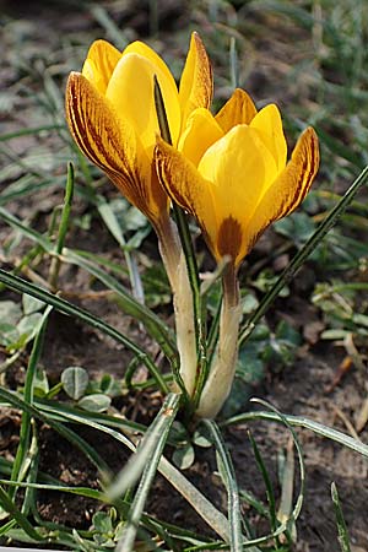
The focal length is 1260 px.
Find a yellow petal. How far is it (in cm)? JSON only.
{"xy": [112, 146], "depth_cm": 29.0}
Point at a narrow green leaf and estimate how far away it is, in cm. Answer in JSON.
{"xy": [146, 448], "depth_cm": 26.4}
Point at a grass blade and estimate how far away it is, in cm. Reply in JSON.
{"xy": [28, 398], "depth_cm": 32.3}
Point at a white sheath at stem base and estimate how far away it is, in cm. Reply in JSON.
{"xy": [180, 302], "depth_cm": 32.3}
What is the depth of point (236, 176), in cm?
28.3
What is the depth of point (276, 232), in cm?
42.4
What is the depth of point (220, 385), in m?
0.330
